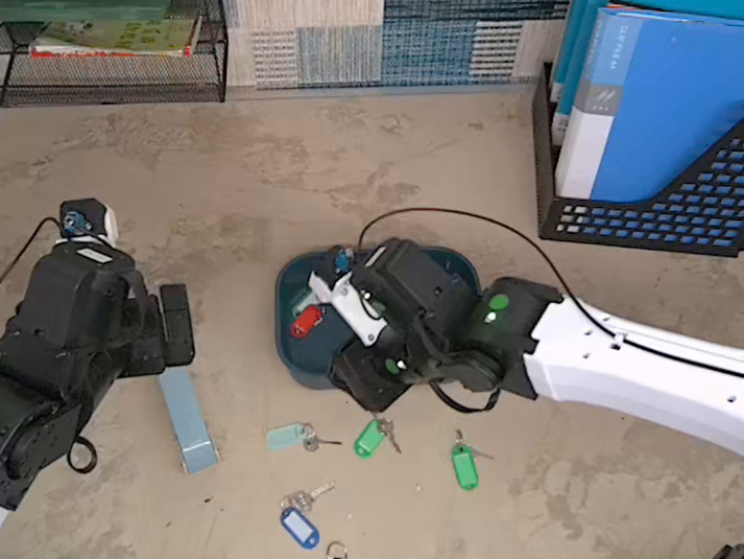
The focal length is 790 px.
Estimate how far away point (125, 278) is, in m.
0.537
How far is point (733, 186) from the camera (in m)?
0.934
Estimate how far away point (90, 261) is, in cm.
53.2
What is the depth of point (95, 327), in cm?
53.0
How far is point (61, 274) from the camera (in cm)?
50.5
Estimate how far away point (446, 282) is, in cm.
64.4
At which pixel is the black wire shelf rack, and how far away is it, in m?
(38, 31), 1.043 m
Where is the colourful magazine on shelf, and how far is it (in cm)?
(124, 36), 102.2 cm
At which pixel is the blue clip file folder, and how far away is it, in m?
(663, 91), 0.891 m
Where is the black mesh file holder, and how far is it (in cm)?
(713, 208), 97.4 cm
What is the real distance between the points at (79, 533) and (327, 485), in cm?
26.5
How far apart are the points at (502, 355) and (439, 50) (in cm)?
71.4
